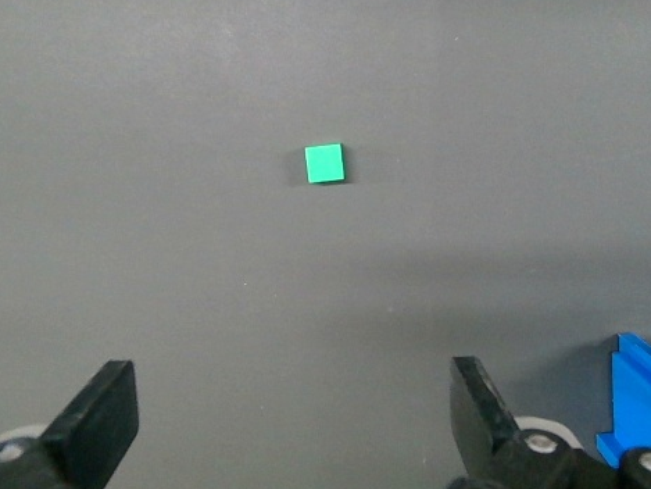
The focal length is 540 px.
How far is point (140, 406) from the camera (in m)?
0.608
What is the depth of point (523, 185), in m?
0.562
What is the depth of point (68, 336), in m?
0.600
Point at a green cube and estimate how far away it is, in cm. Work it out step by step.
Pixel: (322, 157)
Edges: (323, 144), (326, 180)
Span in the image = sqrt((326 - 323)^2 + (180 - 144)^2) = 36 px
True span ≈ 3.6 cm
Distance = focal length * true span / span in the image = 540 * 3.6 / 36 = 54.0 cm
